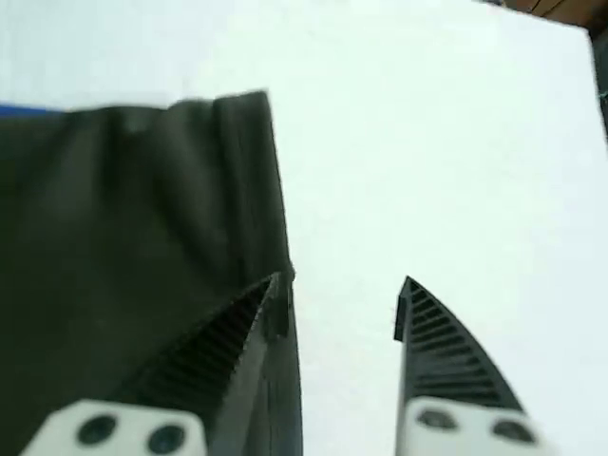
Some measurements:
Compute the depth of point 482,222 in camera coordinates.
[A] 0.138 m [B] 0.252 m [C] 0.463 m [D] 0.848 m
[B] 0.252 m
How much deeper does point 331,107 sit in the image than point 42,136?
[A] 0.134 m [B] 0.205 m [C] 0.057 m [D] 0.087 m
[C] 0.057 m
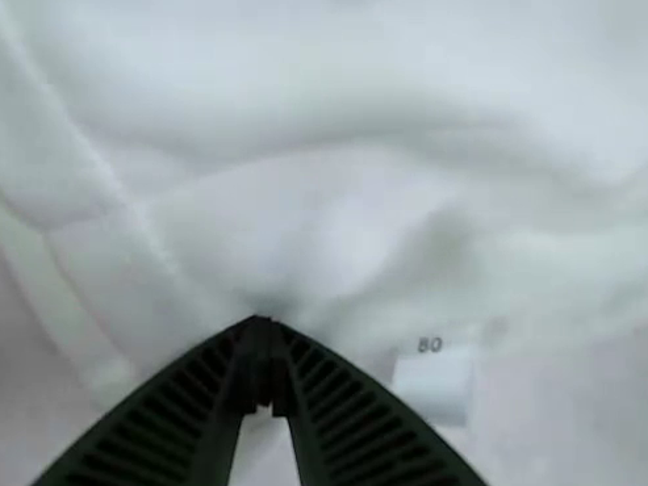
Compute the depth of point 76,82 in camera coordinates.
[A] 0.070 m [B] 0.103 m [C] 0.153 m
[B] 0.103 m
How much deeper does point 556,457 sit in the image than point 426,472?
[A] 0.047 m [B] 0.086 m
[A] 0.047 m
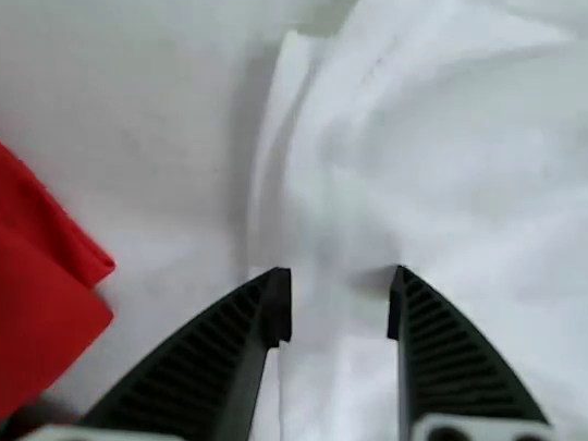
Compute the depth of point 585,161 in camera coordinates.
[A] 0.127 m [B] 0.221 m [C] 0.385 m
[A] 0.127 m
